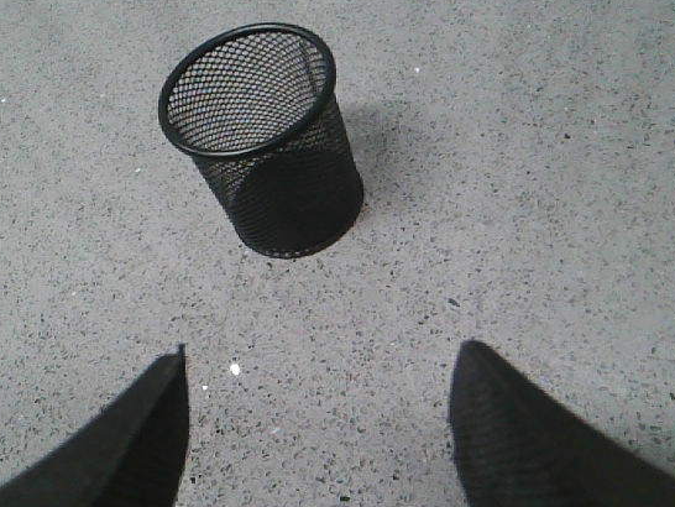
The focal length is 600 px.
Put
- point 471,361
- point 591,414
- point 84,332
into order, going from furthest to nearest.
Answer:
1. point 84,332
2. point 591,414
3. point 471,361

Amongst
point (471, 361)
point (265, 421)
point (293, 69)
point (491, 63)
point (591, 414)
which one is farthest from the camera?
point (491, 63)

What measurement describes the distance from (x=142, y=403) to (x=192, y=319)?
0.821 ft

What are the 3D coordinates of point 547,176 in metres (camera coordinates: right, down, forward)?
(0.114, -0.042, 0.334)

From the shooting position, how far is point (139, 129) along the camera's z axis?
43.0 cm

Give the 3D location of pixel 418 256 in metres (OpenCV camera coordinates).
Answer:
(0.043, 0.002, 0.325)

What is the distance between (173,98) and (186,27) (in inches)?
8.50

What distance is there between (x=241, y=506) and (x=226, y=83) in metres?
0.21

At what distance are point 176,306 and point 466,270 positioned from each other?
6.38 inches

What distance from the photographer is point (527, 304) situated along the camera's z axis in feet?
0.98

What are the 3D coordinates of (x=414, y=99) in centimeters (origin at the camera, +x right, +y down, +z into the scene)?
(4.9, -9.9, 38.5)

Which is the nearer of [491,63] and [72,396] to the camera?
[72,396]

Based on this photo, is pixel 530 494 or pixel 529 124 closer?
pixel 530 494

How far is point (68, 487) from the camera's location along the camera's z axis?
7.2 centimetres

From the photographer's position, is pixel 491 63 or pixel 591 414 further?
pixel 491 63

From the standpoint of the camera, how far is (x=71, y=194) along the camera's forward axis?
1.344ft

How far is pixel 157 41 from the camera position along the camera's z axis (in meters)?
0.48

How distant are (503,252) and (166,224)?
203mm

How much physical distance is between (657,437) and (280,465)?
16.1 centimetres

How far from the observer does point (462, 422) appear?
0.11 m

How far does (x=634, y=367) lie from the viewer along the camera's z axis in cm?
27.3

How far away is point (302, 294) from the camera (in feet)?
1.08

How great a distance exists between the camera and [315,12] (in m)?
0.45
